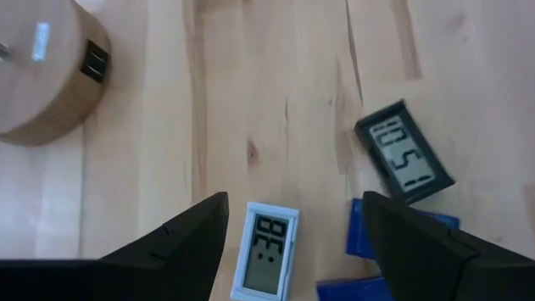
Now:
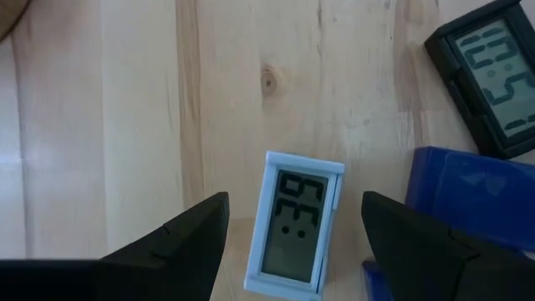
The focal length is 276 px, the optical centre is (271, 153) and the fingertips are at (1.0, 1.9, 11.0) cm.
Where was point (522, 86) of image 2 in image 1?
[413, 157]
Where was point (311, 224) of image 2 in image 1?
[277, 252]
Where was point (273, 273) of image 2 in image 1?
[251, 287]
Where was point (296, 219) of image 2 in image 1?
[267, 248]
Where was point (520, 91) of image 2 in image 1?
[412, 161]
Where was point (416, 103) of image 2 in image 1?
[351, 168]
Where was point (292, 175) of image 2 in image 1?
[265, 218]
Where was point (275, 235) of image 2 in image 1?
[253, 260]
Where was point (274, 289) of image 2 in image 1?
[251, 299]
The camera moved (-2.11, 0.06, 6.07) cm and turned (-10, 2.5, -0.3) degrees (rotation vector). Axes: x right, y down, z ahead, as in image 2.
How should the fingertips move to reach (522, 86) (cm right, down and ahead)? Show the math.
In image 1: (413, 157)
Lens distortion: small
With the camera's turn undone = (413, 157) rotated by (10, -2.5, 0.3) degrees = (400, 110)
Parallax in x = 400 − 522 = -122 px
Pixels from centre = 400 − 271 = 129 px
Depth = (focal length × move right − pixels from centre × move ahead) ÷ parallax = (276 × (-2.11) − 129 × 6.07) ÷ (-122) = (-582.36 − 783.03) ÷ (-122) = -1365.39 ÷ (-122) = 11.2 cm
Right of the camera = (x − centre x) × depth ÷ focal length = (522 − 271) × 11.2 ÷ 276 = 10.2 cm
Down from the camera = (y − centre y) × depth ÷ focal length = (86 − 153) × 11.2 ÷ 276 = -2.7 cm
Offset = (right, down, depth) − fingertips = (10.2, -2.7, 11.2) − (1.0, 1.9, 11.0) = (9.2, -4.6, 0.2) cm
If I closed now, would that point be between the fingertips? no
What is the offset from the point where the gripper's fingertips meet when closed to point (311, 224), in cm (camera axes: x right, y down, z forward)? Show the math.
In image 1: (277, 252)
Lens distortion: small
With the camera's turn undone = (277, 252) rotated by (10, -2.5, 0.3) degrees = (265, 200)
Parallax in x = 265 − 311 = -46 px
Pixels from centre = 265 − 271 = -6 px
Depth = (focal length × move right − pixels from centre × move ahead) ÷ parallax = (276 × (-2.11) − (-6) × 6.07) ÷ (-46) = (-582.36 − (-36.42)) ÷ (-46) = -545.94 ÷ (-46) = 11.9 cm
Right of the camera = (x − centre x) × depth ÷ focal length = (311 − 271) × 11.9 ÷ 276 = 1.7 cm
Down from the camera = (y − centre y) × depth ÷ focal length = (224 − 153) × 11.9 ÷ 276 = 3.1 cm
Offset = (right, down, depth) − fingertips = (1.7, 3.1, 11.9) − (1.0, 1.9, 11.0) = (0.7, 1.2, 0.9) cm
If I closed now, would that point be between the fingertips? maybe
